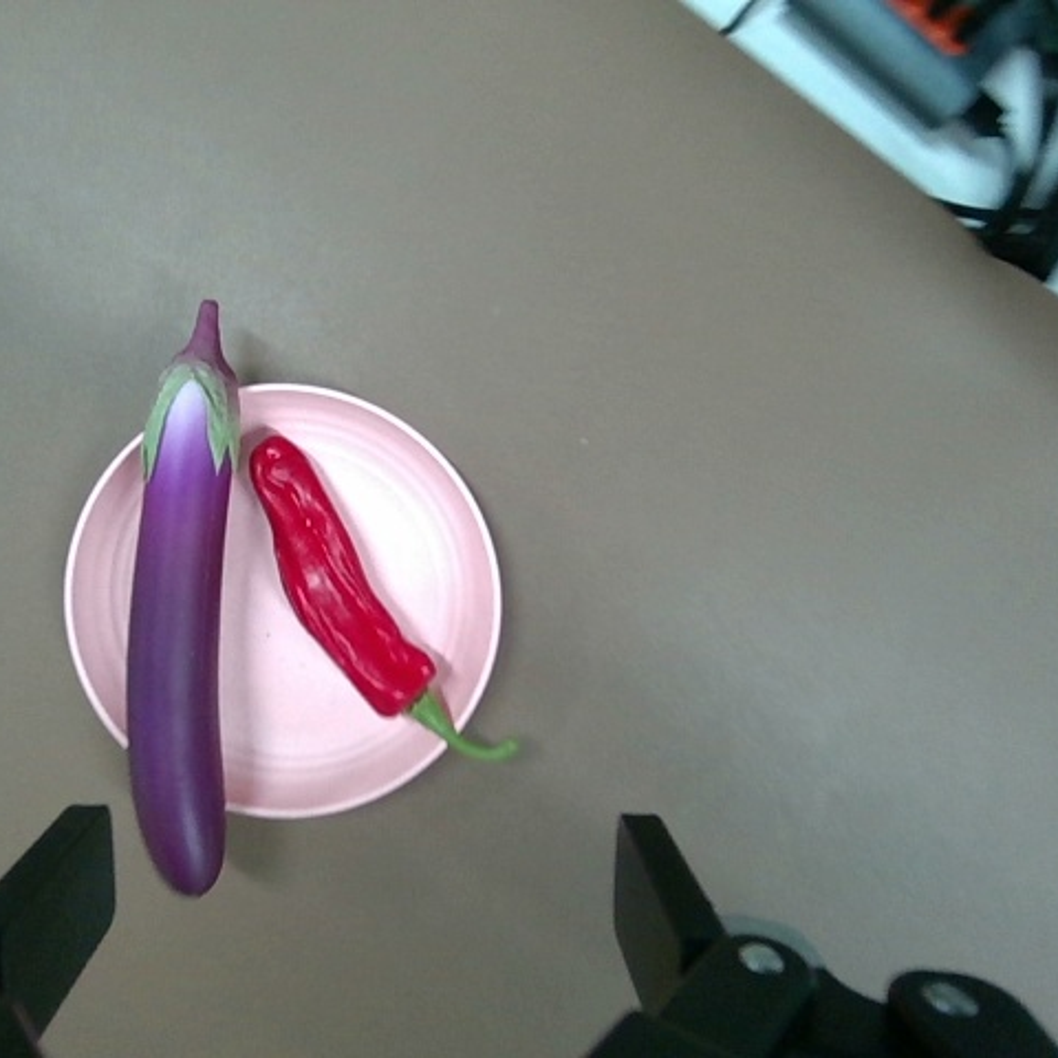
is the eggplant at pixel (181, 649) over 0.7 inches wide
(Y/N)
Y

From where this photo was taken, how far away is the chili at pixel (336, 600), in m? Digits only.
0.379

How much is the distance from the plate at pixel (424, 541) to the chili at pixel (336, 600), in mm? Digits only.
52

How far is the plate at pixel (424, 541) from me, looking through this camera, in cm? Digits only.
40.1

